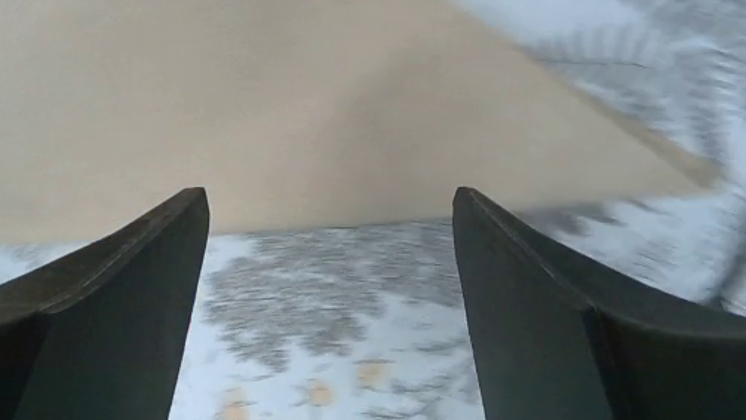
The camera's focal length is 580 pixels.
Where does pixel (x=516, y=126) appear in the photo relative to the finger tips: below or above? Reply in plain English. Pixel (x=516, y=126) appears above the finger tips in the photo.
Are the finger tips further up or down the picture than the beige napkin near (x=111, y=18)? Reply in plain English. In the picture, the finger tips appear further down.
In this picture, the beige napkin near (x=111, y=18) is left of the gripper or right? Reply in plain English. left
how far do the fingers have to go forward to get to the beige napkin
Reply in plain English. 11.8 centimeters more.
